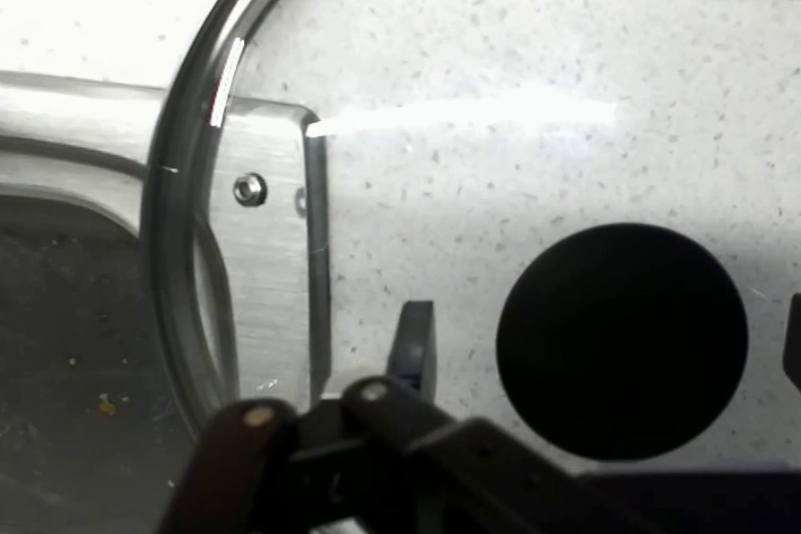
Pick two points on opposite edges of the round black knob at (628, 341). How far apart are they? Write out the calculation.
Real size ≈ 5.7 cm
Endpoints: (496, 341), (748, 341)
Size in pixels = 748 - 496 = 252 px
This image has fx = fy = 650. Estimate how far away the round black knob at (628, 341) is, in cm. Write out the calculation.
Depth = focal length × real size / size in pixels = 650 × 5.7 / 252 = 14.7 cm
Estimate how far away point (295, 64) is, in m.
0.21
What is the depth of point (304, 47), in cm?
20.6
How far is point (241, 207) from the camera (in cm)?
21.5
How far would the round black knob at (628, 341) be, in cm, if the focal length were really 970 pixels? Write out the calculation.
Depth = focal length × real size / size in pixels = 970 × 5.7 / 252 = 21.9 cm
